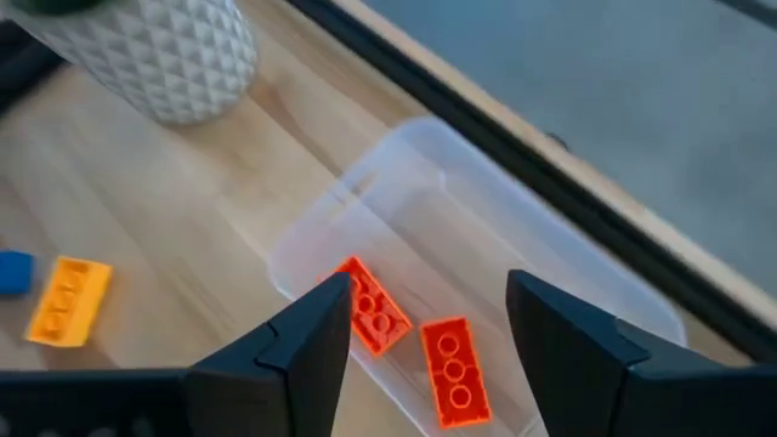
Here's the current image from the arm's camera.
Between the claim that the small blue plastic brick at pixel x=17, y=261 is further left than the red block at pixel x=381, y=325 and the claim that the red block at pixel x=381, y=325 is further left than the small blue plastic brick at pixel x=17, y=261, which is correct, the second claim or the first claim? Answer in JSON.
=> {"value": "the first claim"}
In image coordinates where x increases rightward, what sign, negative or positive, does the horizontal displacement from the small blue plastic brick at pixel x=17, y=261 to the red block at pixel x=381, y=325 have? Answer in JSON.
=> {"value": "positive"}
